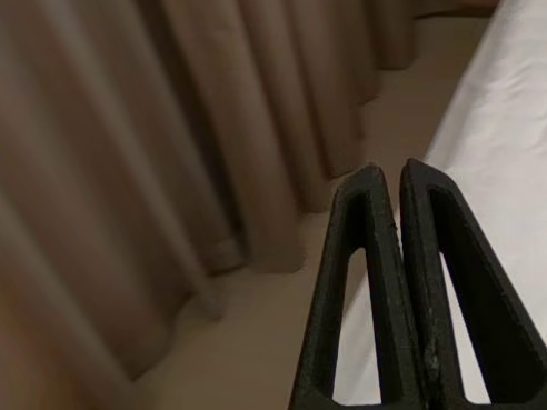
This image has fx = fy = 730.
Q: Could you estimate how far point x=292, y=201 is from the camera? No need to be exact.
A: I'd estimate 1.7 meters.
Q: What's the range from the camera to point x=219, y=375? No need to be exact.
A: 1.6 meters, roughly.
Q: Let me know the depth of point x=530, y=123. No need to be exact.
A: 1.0 meters, roughly.
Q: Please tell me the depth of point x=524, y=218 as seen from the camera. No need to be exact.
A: Approximately 0.9 meters.
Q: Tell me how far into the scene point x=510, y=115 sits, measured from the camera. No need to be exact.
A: That's 1.1 meters.
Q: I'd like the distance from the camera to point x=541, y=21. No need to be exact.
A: Its depth is about 1.2 meters.
